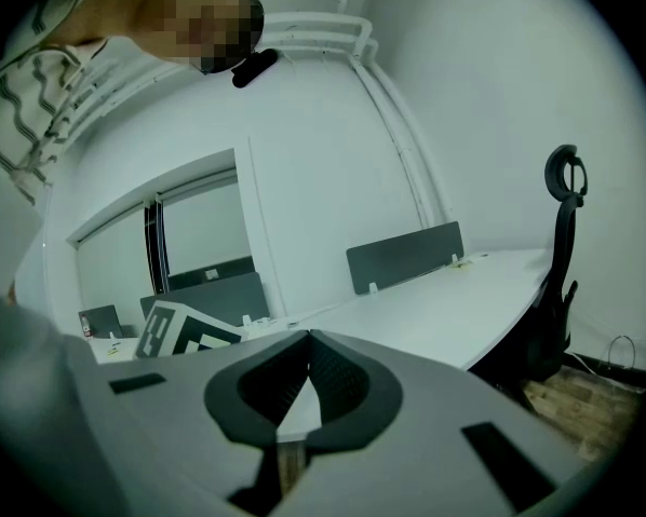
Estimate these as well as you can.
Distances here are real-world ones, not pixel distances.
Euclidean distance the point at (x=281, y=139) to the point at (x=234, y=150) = 11.7 in.
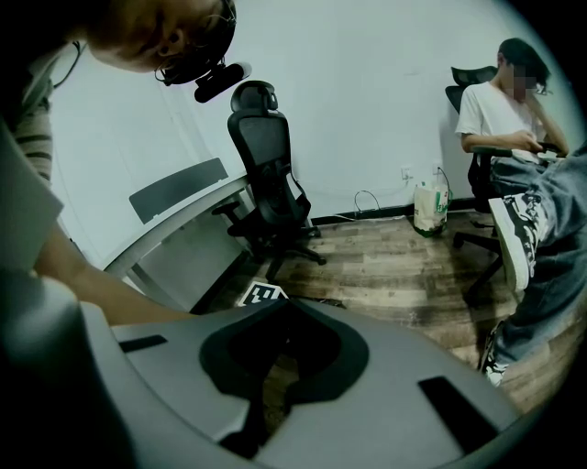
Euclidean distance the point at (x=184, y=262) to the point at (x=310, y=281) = 37.0 in.
